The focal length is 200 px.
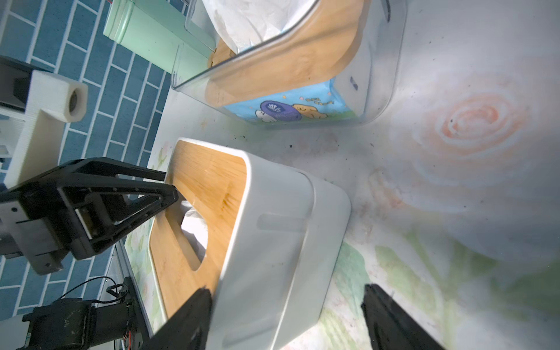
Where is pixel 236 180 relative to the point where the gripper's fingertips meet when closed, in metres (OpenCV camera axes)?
(-0.025, -0.051, 0.007)

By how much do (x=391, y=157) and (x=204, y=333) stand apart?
6.36 inches

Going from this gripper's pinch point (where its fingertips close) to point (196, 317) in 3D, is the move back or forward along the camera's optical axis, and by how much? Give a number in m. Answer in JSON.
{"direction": "back", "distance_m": 0.017}

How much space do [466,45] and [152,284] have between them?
0.553 meters

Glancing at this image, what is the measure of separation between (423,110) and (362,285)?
133 mm

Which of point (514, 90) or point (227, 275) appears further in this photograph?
point (514, 90)

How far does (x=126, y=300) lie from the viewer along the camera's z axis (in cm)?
43.6

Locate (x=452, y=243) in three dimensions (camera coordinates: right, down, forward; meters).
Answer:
(0.108, 0.037, 0.125)

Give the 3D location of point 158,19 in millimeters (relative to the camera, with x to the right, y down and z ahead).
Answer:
(-211, -255, 333)

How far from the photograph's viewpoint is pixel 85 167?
0.169m

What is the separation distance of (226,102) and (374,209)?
168mm

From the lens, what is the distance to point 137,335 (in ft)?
1.232

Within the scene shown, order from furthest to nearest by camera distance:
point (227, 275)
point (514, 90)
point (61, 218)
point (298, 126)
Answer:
point (298, 126) > point (61, 218) > point (514, 90) > point (227, 275)

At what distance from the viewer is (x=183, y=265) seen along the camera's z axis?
13.4cm

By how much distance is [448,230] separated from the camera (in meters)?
0.127

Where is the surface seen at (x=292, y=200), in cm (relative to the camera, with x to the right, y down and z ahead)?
(0.6, 1.0, 11.1)

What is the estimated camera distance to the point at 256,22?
15.9 centimetres

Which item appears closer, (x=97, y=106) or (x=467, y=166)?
(x=467, y=166)

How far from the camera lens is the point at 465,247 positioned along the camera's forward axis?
121 millimetres

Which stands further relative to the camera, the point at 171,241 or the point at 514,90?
the point at 171,241

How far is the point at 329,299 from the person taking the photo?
166 millimetres

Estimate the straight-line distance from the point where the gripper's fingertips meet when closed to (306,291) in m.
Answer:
0.055

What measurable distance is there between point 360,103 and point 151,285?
1.589 feet

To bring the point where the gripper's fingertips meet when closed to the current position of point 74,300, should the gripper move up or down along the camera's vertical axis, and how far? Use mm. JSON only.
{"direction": "down", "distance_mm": 155}

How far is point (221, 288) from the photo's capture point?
0.092 meters

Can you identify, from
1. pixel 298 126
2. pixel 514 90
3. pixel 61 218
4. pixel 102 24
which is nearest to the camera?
pixel 514 90

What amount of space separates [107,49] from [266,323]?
2.359ft
